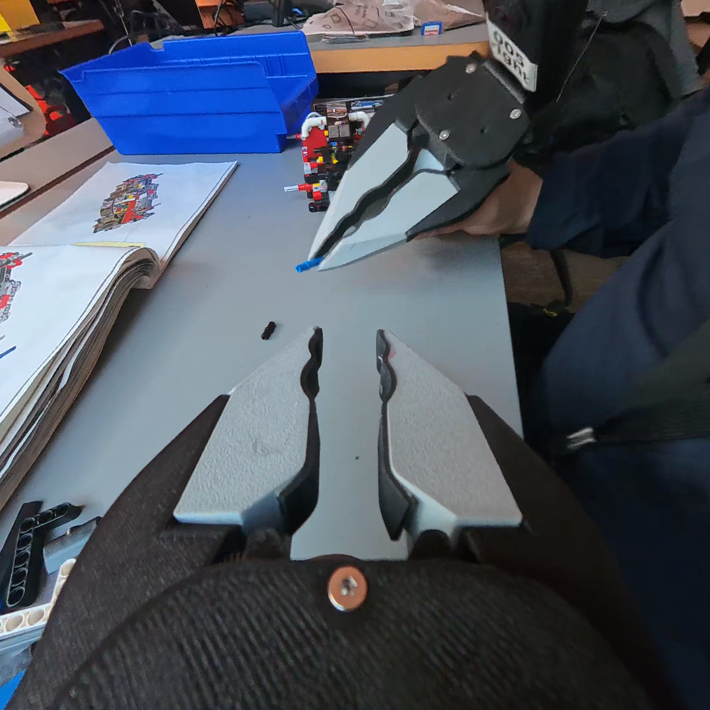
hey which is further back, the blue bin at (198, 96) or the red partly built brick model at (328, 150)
It's the blue bin.

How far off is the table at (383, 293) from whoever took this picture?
That's 27.0 centimetres.

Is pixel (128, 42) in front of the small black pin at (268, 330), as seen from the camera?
No.

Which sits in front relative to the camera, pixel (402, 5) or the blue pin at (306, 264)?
The blue pin at (306, 264), by the look of it.

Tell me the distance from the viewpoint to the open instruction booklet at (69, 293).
Depth: 24.9 centimetres.

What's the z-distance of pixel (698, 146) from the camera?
Close to 14.4 centimetres.

